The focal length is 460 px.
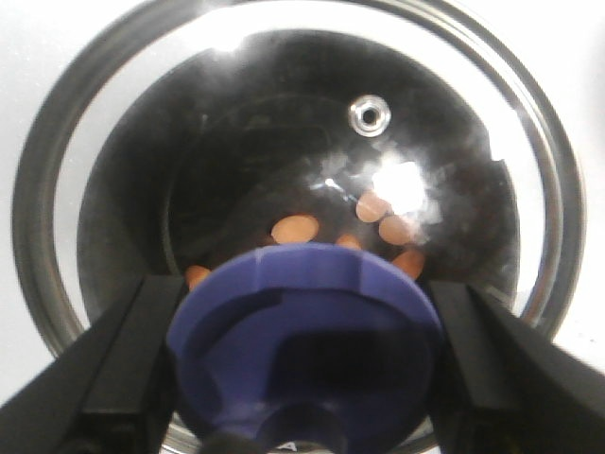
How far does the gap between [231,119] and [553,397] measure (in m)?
0.18

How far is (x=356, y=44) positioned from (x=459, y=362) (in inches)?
7.25

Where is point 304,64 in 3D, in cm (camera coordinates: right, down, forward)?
(0.1, -7.1, 23.1)

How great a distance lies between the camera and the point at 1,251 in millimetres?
246

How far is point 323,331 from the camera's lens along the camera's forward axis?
0.10 m

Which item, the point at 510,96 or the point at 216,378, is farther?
the point at 510,96

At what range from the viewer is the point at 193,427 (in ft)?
0.31

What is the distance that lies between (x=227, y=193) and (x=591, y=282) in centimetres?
20.7

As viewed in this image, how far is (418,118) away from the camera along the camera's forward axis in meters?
0.25

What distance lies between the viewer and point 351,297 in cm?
9.3

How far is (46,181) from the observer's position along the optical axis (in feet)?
0.72

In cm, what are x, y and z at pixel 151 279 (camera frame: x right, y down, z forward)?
(-3.6, 1.7, 11.2)

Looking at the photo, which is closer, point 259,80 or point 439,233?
point 259,80

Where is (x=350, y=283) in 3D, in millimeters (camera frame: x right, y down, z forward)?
(9, 15, 91)

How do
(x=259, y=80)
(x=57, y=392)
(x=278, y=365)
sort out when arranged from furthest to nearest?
(x=259, y=80) > (x=278, y=365) > (x=57, y=392)

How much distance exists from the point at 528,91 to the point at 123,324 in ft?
0.75

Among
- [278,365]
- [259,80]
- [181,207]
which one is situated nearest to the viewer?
[278,365]

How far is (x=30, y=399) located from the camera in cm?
7.4

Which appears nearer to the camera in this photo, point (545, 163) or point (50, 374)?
point (50, 374)

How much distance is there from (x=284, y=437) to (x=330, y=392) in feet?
0.04

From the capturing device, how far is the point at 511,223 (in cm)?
25.1

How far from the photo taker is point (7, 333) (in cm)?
25.8
